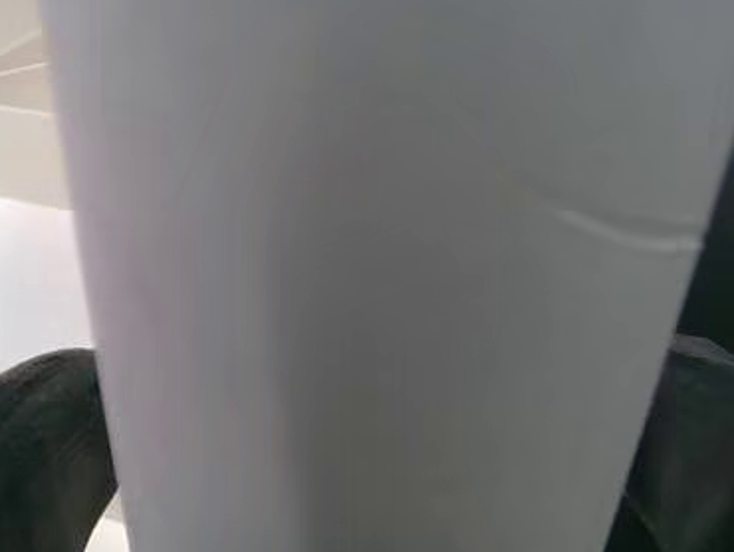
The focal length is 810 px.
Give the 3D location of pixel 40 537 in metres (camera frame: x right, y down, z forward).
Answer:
(-0.028, 0.022, 0.065)

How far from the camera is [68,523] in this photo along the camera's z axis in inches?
2.73

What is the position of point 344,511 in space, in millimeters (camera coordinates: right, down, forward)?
(-2, 16, 55)

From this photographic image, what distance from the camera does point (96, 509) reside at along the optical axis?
2.95 inches

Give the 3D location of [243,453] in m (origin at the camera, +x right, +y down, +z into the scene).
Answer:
(-0.009, 0.012, 0.055)

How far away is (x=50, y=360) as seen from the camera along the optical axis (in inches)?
3.10

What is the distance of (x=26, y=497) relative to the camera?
65 mm

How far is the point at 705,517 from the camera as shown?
0.241 feet

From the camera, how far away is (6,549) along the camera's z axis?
0.06m

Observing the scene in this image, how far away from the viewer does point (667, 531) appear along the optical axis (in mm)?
77

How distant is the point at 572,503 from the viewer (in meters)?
0.06

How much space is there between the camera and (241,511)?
0.06 metres
